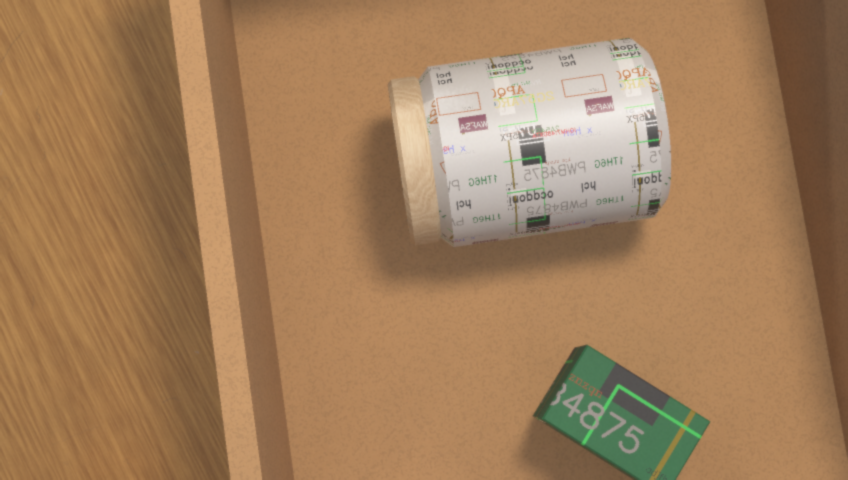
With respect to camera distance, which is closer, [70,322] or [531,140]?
[531,140]

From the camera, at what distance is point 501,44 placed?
2.186ft

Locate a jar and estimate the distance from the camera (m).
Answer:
[531, 143], 0.573 m

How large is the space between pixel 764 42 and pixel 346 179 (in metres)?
0.227

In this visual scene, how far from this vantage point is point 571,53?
59.5 cm

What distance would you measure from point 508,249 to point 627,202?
0.276 feet

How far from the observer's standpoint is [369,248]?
0.655m

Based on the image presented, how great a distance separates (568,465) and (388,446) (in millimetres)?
90

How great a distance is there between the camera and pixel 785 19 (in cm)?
63.9

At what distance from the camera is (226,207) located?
539mm

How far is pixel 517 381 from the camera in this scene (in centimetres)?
64.7

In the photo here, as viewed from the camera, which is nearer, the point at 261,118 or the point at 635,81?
the point at 635,81

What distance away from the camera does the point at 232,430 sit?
529mm

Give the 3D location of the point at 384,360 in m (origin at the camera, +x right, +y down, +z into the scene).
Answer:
(-0.020, 0.061, 0.649)

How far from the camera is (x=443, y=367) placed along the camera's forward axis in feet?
2.126

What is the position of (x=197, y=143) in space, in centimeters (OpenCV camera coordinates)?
(-9.5, -4.1, 54.2)

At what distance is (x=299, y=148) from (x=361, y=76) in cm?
4.9

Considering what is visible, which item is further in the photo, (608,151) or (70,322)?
(70,322)
